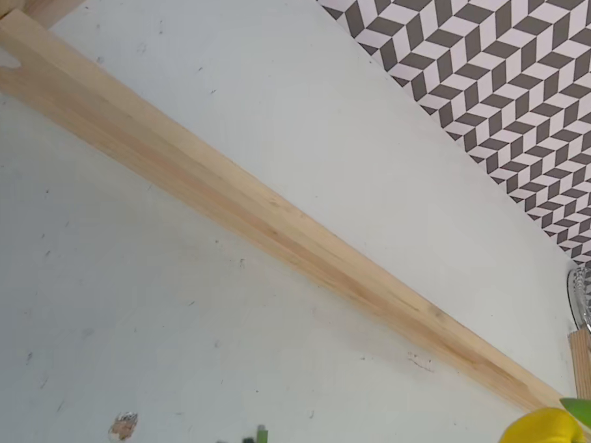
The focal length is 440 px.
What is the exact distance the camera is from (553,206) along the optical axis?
573 millimetres

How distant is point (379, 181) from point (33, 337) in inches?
11.14

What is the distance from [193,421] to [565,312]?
53.1 cm

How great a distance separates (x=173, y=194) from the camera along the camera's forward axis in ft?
0.92

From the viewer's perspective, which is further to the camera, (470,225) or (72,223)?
(470,225)

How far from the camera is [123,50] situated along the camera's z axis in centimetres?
31.4

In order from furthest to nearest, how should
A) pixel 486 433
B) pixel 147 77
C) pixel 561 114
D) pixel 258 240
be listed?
1. pixel 561 114
2. pixel 486 433
3. pixel 147 77
4. pixel 258 240

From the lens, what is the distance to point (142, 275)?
0.27 metres

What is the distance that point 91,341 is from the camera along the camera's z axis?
0.25 m

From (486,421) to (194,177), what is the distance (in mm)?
319

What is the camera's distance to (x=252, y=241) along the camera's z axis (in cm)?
30.1

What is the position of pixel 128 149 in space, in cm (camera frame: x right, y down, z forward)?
(-8.2, -3.6, 26.5)

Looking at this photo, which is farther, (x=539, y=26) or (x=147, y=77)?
(x=539, y=26)

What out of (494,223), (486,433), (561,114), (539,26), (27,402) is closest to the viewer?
(27,402)

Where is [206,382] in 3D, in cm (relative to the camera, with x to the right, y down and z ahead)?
(-4.3, 8.2, 26.4)

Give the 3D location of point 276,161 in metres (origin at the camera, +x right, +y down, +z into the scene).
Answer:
(-0.010, -0.043, 0.357)

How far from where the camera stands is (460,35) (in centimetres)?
43.5

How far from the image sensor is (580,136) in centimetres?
47.8

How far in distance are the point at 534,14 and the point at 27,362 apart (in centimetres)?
46.4

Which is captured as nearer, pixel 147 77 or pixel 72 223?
pixel 72 223

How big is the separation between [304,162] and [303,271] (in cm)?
9.9

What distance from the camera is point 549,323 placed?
0.52m
